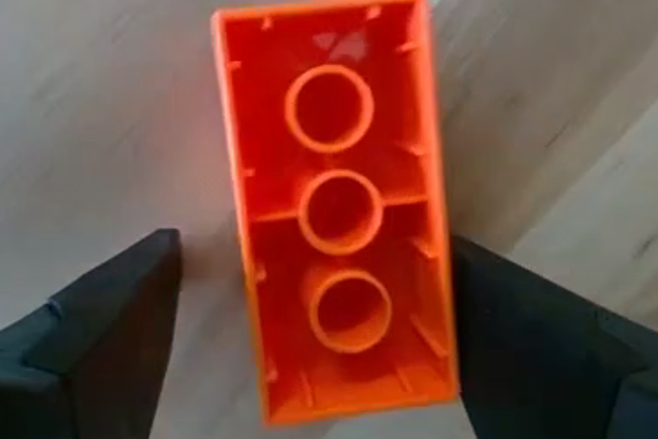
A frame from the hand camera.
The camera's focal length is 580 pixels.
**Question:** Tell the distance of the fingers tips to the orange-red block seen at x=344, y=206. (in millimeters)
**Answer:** 21 mm

